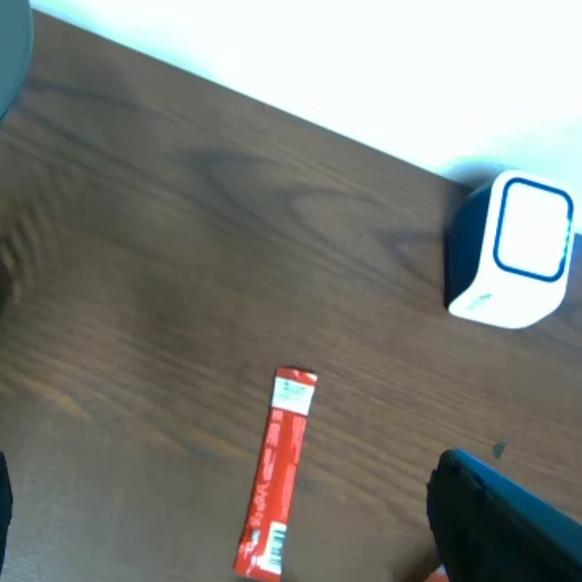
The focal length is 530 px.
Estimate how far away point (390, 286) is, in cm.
49.3
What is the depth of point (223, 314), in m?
0.443
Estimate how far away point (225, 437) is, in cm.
40.7
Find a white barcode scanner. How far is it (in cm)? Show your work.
Pixel: (511, 233)
Edge pixels: (501, 325), (517, 172)
Size in pixels = √((517 - 501)² + (325 - 172)²) = 154 px
Actual size ≈ 13.9 cm
Distance = focal length × actual size / size in pixels = 530 × 13.9 / 154 = 47.8 cm
